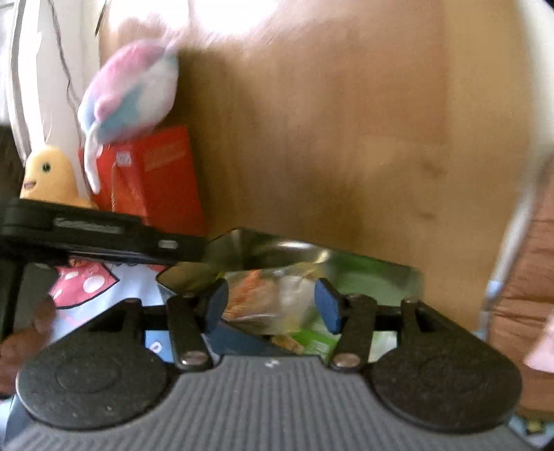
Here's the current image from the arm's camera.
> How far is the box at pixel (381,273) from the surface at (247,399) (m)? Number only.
0.208
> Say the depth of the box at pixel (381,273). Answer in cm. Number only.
22.1
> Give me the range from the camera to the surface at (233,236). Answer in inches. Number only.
11.5
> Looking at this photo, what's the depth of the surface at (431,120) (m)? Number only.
0.185
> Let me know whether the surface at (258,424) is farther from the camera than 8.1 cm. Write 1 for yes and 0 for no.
0
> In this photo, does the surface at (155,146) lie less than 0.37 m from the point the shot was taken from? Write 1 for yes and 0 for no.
1
